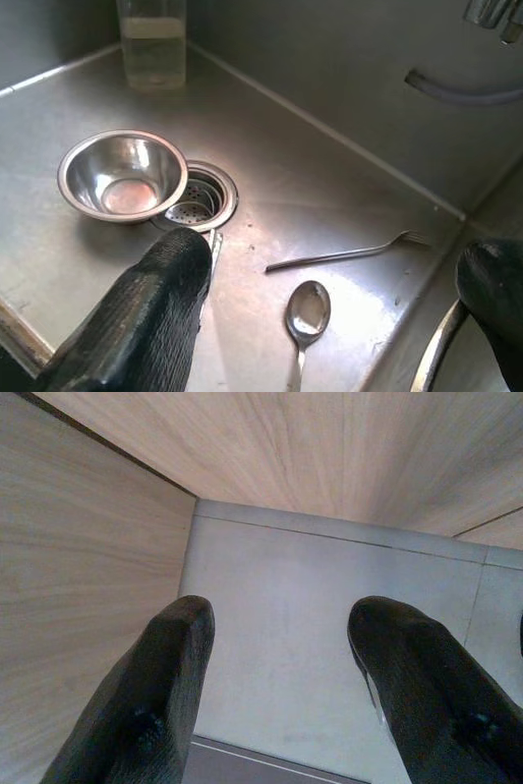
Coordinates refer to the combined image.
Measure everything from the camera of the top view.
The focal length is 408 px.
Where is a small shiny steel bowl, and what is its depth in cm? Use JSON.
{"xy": [122, 176], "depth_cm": 43.9}
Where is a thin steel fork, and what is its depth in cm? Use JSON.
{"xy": [345, 253], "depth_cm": 43.6}
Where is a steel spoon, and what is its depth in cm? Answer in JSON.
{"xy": [302, 338], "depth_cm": 37.3}
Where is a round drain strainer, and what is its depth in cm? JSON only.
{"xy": [197, 194], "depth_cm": 46.3}
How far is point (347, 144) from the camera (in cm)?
52.7
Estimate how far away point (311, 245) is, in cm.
43.8
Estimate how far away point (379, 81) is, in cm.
44.9
